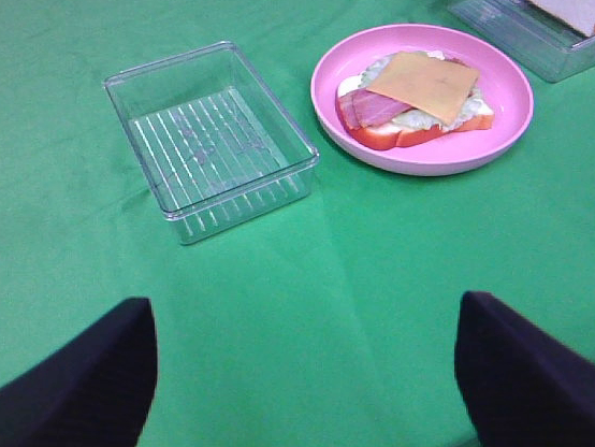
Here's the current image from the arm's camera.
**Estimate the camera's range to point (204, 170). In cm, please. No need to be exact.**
49 centimeters

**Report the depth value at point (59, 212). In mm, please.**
461 millimeters

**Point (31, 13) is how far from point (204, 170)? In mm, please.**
368 millimeters

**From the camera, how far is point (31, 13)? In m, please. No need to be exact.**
0.66 meters

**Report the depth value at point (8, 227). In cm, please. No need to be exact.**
45 centimeters

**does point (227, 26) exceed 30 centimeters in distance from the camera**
yep

